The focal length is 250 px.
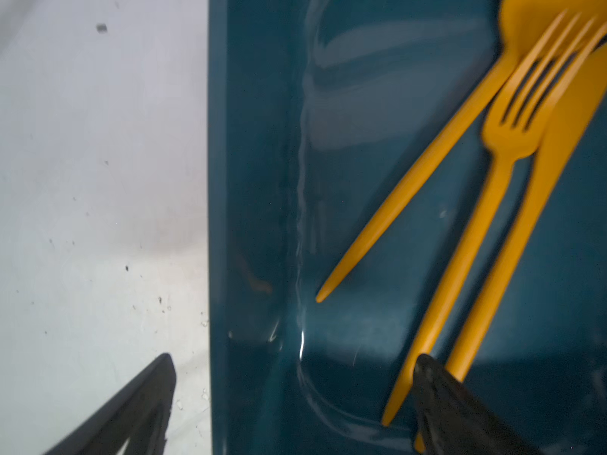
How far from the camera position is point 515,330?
0.392 ft

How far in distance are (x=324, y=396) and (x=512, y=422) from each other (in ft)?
0.286

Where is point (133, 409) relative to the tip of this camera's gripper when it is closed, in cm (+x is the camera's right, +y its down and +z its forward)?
(-4.4, -0.2, -2.4)

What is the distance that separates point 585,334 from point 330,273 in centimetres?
11.1

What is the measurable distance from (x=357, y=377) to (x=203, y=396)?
93mm

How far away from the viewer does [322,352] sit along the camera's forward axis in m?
0.134

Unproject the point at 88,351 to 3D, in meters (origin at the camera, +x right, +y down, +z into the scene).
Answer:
(-0.139, 0.075, 0.162)

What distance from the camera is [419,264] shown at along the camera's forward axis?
0.123 m

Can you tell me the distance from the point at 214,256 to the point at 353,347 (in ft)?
0.299

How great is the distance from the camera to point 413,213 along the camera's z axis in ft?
0.398

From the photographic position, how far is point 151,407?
0.079m

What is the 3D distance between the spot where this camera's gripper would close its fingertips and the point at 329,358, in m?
0.045

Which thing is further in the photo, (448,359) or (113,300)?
(113,300)

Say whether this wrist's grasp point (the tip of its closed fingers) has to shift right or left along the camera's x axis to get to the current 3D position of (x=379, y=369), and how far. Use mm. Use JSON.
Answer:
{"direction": "right", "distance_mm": 42}

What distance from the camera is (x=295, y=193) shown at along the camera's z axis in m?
0.127

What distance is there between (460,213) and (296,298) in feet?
0.284

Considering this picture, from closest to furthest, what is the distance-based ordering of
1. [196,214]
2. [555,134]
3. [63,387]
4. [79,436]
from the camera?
[79,436] → [555,134] → [196,214] → [63,387]

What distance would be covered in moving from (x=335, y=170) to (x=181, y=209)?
0.290ft

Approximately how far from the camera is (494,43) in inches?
4.32

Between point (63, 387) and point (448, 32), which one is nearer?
point (448, 32)

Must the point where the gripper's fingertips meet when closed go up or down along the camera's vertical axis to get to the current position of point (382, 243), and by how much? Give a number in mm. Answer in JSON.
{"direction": "up", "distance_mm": 42}

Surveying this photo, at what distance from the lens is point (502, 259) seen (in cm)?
11.6

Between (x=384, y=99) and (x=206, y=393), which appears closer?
(x=384, y=99)

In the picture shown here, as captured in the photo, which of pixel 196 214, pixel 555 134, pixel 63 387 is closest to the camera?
pixel 555 134

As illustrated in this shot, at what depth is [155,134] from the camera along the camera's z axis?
142 mm

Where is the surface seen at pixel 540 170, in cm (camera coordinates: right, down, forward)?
(9.9, -2.2, 11.0)

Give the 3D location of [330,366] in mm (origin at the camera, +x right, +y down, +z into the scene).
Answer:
(14, 67, 134)
